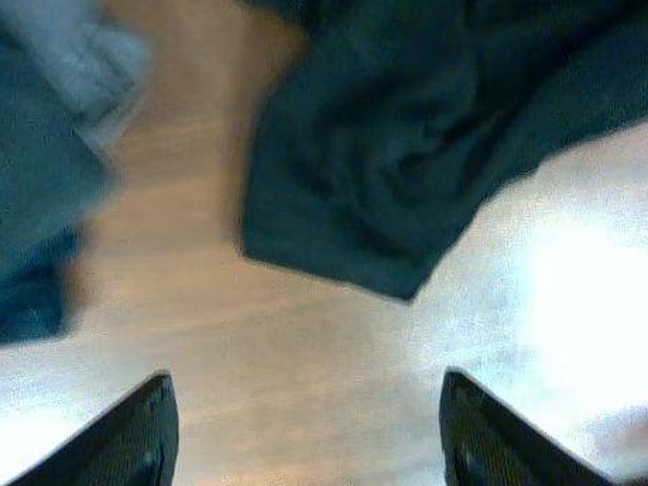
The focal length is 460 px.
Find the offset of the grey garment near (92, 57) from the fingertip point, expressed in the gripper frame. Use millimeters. 123 millimeters left; 48 millimeters up; 202 millimeters forward
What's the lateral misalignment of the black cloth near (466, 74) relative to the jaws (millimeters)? 93 millimeters right
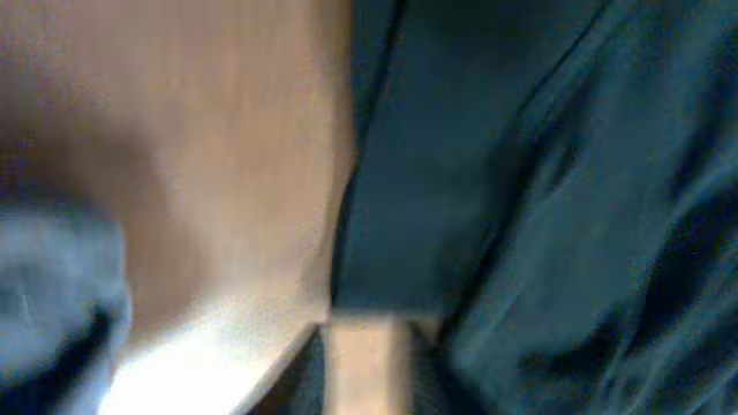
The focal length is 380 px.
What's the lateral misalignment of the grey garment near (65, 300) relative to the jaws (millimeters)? 98 millimeters left
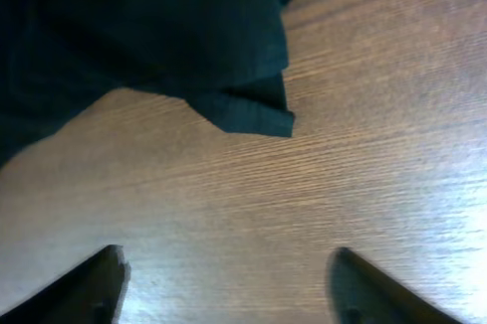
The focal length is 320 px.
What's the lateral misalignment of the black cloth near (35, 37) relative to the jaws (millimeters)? 113 millimeters left
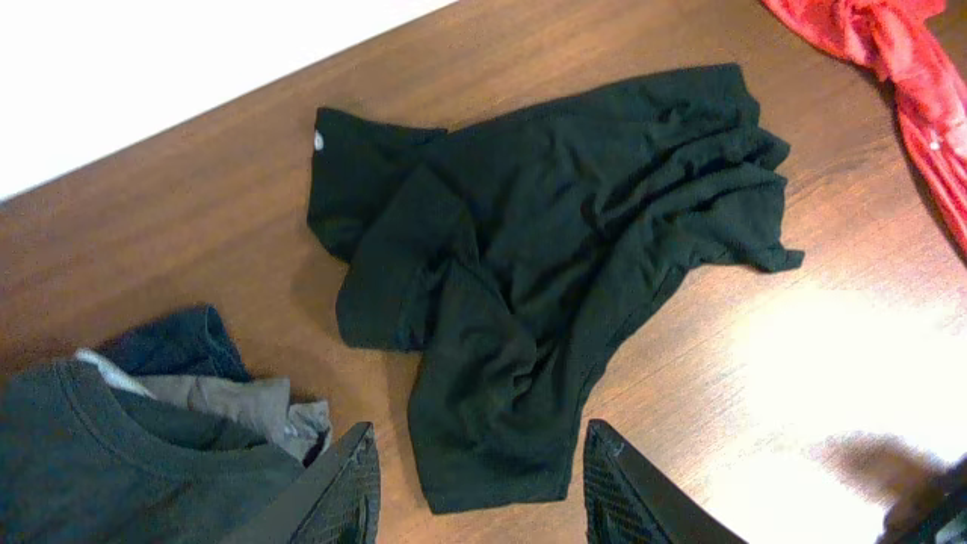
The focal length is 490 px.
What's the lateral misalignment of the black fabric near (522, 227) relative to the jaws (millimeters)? 38 millimeters right
